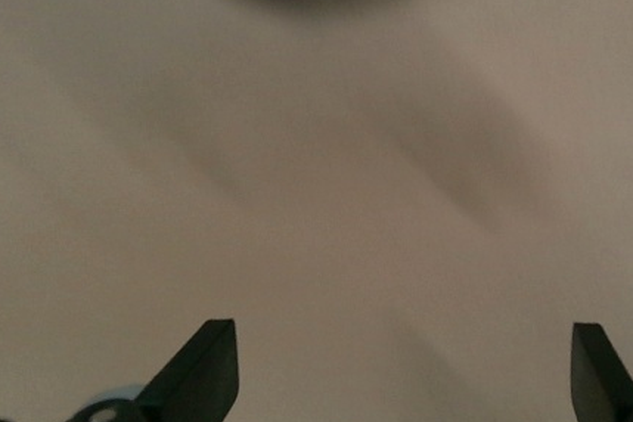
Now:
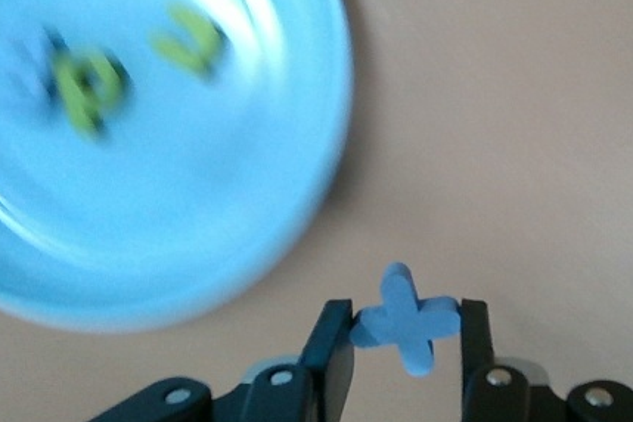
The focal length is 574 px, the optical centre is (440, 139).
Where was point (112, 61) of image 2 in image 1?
out of view
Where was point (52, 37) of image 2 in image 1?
out of view
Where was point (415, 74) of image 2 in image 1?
out of view
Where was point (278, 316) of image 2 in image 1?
[433, 6]
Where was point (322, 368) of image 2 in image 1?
on the gripper
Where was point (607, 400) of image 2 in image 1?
on the gripper
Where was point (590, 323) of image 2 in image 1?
out of view
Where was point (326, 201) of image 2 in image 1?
out of view
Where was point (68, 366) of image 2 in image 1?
[196, 40]
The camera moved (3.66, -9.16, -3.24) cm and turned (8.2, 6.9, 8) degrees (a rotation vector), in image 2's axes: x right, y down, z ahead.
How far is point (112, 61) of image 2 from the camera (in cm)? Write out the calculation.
In image 1: out of view, so can't triangulate
Depth ≈ 23.3 cm
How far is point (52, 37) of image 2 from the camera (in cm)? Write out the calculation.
In image 1: out of view, so can't triangulate
Depth ≈ 23.3 cm
